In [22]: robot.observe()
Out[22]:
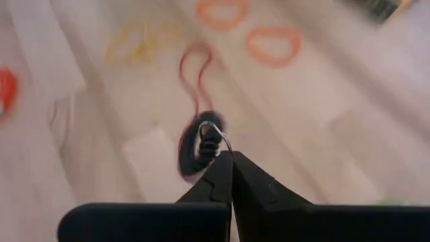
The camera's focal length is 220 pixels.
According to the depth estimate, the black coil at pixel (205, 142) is 13cm from the camera.
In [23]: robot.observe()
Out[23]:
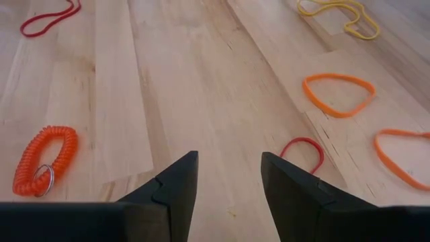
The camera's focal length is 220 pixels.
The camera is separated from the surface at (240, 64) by 24cm.
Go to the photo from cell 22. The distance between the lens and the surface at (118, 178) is 19cm.
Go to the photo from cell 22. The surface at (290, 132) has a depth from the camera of 21cm.
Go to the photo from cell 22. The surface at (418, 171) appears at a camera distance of 20cm.
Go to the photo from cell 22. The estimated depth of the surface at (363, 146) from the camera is 21cm.
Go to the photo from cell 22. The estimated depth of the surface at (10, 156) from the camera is 19cm.
